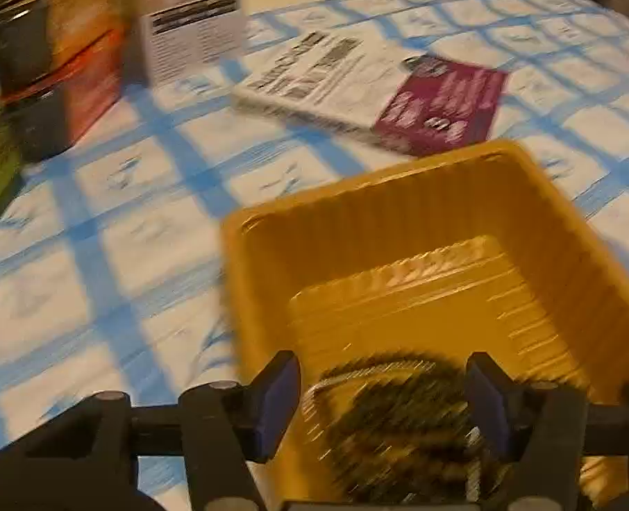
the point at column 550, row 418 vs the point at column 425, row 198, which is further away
The point at column 425, row 198
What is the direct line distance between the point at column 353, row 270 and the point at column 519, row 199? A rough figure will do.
5 inches
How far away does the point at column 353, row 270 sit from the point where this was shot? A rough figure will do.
14 inches
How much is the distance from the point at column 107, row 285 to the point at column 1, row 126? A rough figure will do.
7 inches
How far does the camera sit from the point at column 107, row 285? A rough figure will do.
14 inches
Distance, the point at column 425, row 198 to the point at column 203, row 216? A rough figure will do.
7 inches
